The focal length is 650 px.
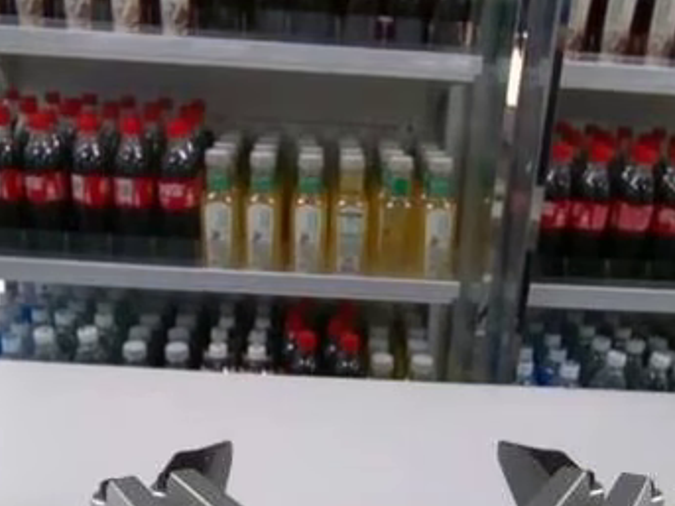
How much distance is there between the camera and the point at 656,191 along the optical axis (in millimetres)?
1115

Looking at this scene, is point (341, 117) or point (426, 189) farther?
point (341, 117)

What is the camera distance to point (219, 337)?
1188mm

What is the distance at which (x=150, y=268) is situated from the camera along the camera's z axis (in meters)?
1.06

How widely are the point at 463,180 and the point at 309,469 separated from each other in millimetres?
742

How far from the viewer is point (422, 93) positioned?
1371 millimetres

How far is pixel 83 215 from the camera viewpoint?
3.505 ft

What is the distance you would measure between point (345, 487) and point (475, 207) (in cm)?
70.2

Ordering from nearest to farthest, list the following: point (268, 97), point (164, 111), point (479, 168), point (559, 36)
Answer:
point (559, 36) < point (479, 168) < point (164, 111) < point (268, 97)

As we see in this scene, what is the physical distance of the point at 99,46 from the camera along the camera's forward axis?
100.6 cm

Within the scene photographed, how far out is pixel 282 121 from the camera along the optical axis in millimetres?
1371

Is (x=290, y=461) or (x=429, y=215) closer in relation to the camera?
(x=290, y=461)

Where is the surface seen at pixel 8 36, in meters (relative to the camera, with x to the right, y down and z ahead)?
(-0.503, -0.330, 1.000)

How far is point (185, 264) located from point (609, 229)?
72.7cm

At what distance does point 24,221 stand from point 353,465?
0.85 m

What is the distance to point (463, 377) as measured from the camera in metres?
1.09

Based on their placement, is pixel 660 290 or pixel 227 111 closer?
pixel 660 290

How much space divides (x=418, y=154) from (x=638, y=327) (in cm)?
61.3

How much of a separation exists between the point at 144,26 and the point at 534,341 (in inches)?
35.76

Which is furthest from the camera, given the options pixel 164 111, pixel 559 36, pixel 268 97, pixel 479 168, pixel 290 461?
pixel 268 97

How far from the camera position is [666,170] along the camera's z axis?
110.5cm

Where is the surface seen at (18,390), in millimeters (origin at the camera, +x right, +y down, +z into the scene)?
(-257, 111, 511)

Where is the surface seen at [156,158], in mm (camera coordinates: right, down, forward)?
(-296, -153, 1066)
